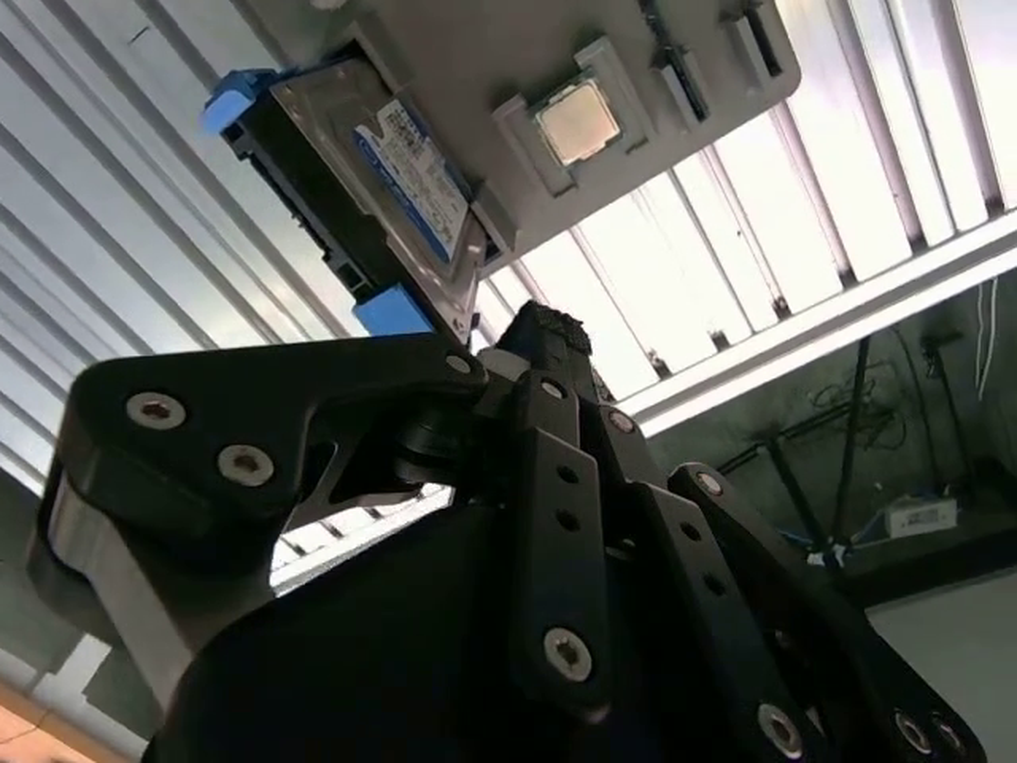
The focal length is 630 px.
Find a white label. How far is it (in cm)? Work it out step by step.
Position in the image: (407, 154)
Endpoints: (376, 115), (460, 235)
Apparent size = sqrt((460 - 376)^2 + (235 - 115)^2) = 146 px
Physical size ≈ 5.9 cm
Depth = focal length * physical size / apparent size = 630 * 5.9 / 146 = 25.5 cm
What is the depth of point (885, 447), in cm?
143.4
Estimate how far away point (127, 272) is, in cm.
38.5
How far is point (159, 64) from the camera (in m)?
0.322
